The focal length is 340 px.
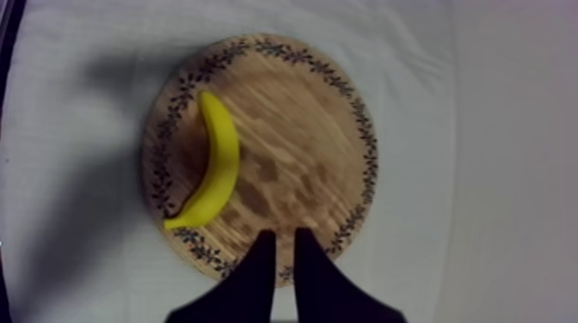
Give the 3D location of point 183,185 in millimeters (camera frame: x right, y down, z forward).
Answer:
(-119, 24, 333)

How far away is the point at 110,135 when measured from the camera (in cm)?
29.9

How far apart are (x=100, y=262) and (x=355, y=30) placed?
1.421ft

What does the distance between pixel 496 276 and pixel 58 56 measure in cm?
69.8

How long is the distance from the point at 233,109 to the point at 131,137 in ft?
0.38

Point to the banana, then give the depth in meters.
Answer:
(215, 163), 0.323 meters

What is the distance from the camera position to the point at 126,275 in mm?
309

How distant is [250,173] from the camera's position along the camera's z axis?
0.38 meters

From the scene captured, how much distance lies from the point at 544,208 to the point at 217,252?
486 mm

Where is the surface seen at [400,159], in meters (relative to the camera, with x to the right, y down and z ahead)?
(0.153, -0.005, 0.487)

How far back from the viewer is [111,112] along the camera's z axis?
298 mm

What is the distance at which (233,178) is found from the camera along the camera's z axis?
0.33 metres

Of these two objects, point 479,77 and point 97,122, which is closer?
point 97,122

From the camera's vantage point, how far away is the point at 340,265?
17.44 inches

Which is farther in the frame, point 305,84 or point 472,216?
point 472,216

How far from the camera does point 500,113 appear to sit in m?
0.49

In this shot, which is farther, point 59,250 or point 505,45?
point 505,45

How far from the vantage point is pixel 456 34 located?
1.801 feet
